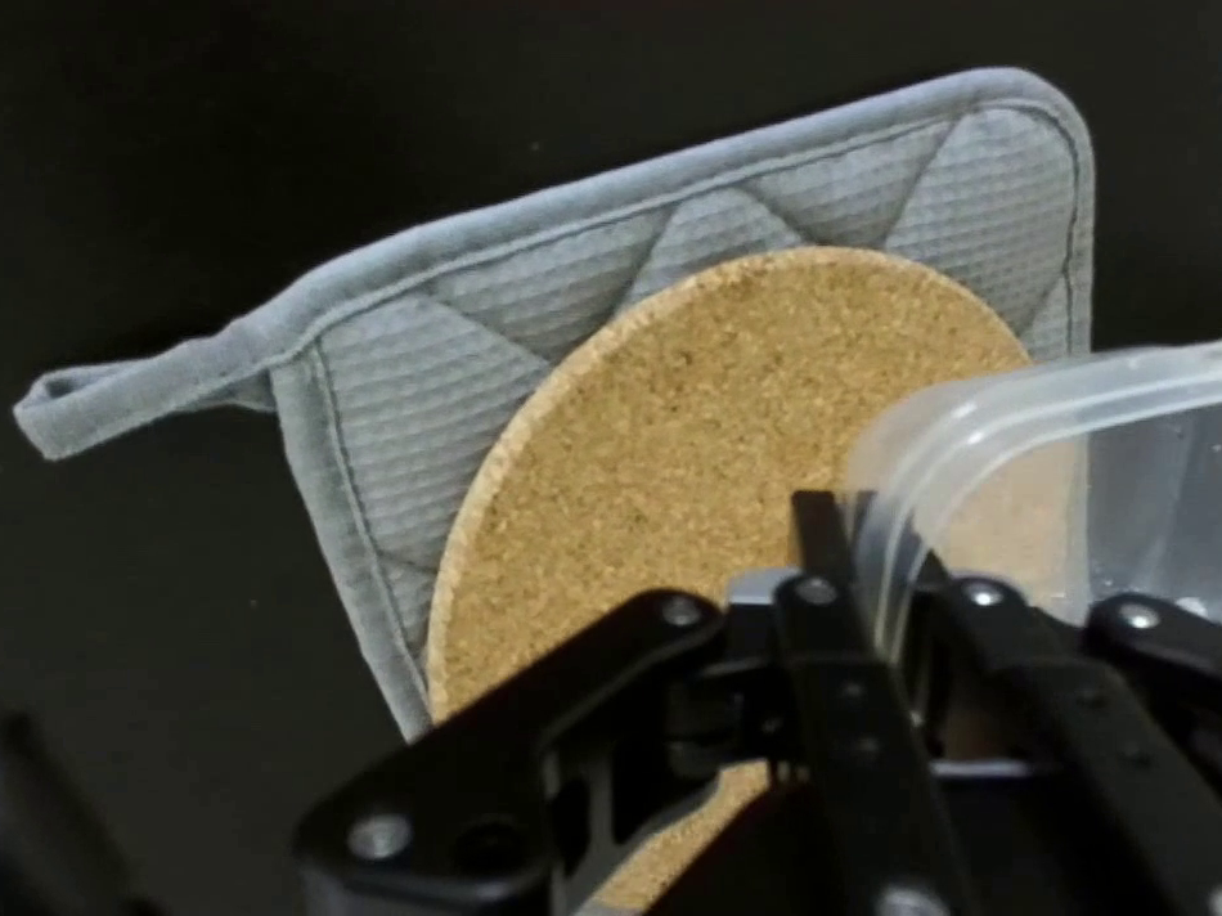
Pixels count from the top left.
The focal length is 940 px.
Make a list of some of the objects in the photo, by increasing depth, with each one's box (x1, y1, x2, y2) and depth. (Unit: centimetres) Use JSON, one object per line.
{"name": "gray fabric pot holder", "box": [14, 69, 1093, 738], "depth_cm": 18.6}
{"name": "round cork trivet", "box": [427, 248, 1028, 910], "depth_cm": 20.8}

